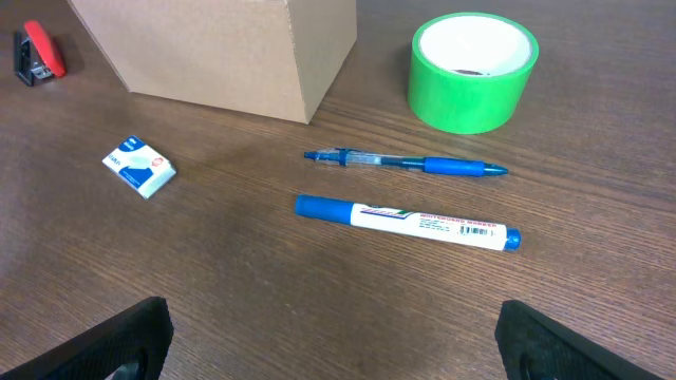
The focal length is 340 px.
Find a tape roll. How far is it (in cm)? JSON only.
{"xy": [475, 49], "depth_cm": 29.2}
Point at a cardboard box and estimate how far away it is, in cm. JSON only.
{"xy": [245, 56], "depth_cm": 24.6}
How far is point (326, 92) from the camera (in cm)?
31.3
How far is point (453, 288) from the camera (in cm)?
19.9
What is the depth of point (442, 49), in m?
0.289
